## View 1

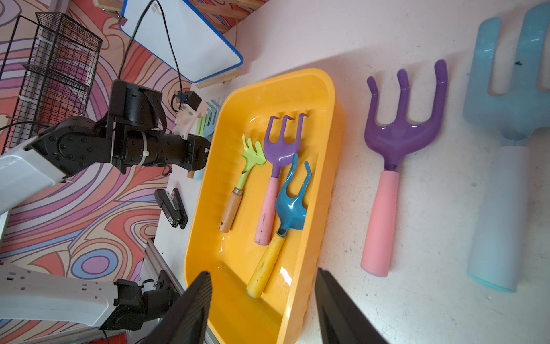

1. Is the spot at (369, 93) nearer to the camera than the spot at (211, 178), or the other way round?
That would be the spot at (369, 93).
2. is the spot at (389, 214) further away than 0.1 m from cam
Yes.
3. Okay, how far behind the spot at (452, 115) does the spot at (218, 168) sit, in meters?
0.208 m more distance.
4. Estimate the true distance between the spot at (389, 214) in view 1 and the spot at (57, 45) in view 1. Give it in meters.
They're about 0.846 m apart.
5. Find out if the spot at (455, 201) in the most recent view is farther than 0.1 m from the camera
Yes.
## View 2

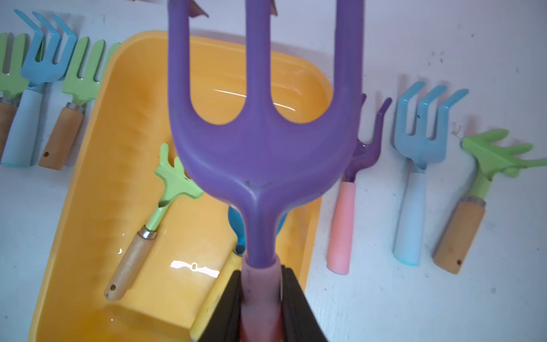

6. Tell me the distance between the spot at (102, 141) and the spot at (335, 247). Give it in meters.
Around 0.294 m, point to point.
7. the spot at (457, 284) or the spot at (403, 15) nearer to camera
The spot at (457, 284) is in front.
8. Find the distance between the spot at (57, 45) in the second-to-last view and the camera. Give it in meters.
That's 0.520 m.
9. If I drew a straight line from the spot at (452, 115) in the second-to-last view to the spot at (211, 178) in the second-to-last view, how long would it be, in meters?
roughly 0.370 m
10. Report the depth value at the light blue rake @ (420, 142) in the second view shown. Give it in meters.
The camera is 0.248 m from the light blue rake @ (420, 142) in the second view shown.
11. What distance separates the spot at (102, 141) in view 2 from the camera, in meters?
Depth: 0.218 m.
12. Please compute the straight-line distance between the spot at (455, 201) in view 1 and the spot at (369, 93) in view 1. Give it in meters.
0.151 m
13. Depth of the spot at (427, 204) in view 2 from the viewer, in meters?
Approximately 0.247 m.
